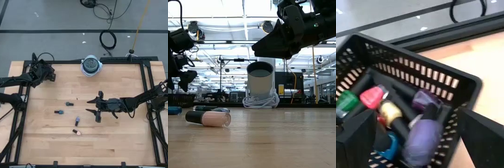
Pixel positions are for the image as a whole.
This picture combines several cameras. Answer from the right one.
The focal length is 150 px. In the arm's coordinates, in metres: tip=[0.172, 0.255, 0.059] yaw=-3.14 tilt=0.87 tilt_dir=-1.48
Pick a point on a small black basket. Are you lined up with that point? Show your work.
Small black basket: at (391, 93)
Spot straight below the gripper: (417, 121)
Offset right in the image ≈ -0.030 m
Offset up in the image ≈ 0.044 m
Image right, in the arm's axes = (cos(yaw), sin(yaw)) = (cos(-3.14), sin(-3.14)) = (-1.000, -0.002)
Image up, in the arm's axes = (-sin(yaw), cos(yaw)) = (0.002, -1.000)
Move = offset right · image right + offset up · image up = -0.030 · (-1.000, -0.002) + 0.044 · (0.002, -1.000) = (0.030, -0.044) m
Target = tip + move = (0.172, 0.255) + (0.030, -0.044) = (0.202, 0.211) m
Length of the move = √(0.030² + (-0.044)²) = 0.053 m
Lined up (within 0.02 m)? 0.053 ≥ 0.02, so no
